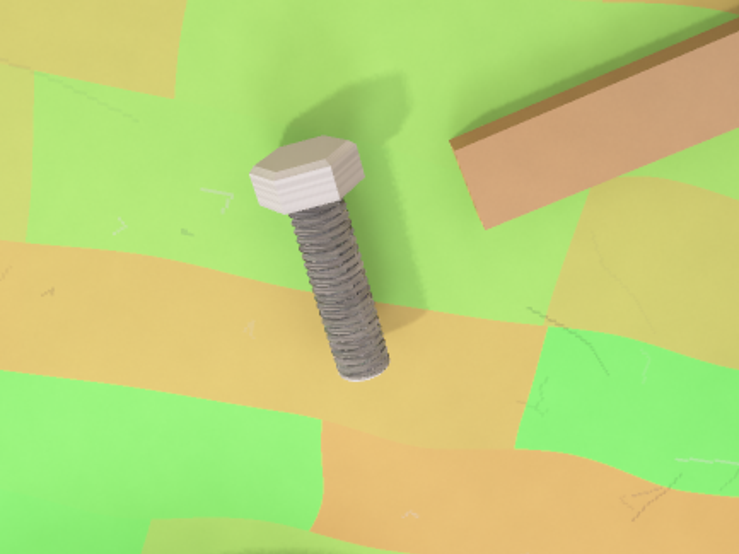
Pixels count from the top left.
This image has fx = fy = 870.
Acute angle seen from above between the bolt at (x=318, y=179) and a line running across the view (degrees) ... 76
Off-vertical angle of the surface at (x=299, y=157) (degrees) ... 1
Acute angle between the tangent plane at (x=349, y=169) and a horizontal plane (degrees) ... 60
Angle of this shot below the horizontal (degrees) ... 65
